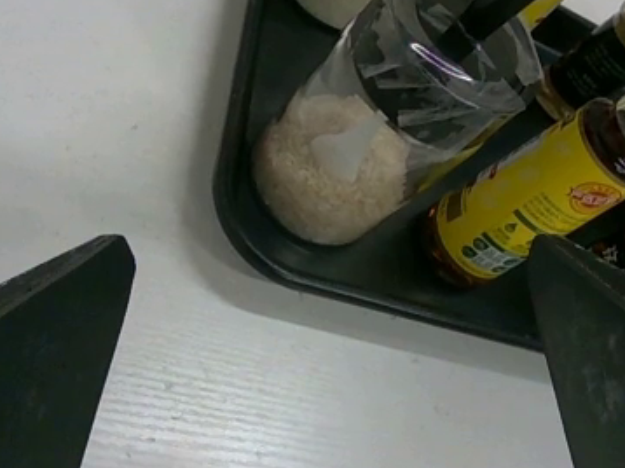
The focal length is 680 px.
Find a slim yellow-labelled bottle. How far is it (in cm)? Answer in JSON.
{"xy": [599, 156], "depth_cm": 24.0}
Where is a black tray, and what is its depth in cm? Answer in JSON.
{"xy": [383, 271], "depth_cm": 29.7}
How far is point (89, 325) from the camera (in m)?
0.13
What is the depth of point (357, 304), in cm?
26.5
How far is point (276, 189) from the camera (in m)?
0.27
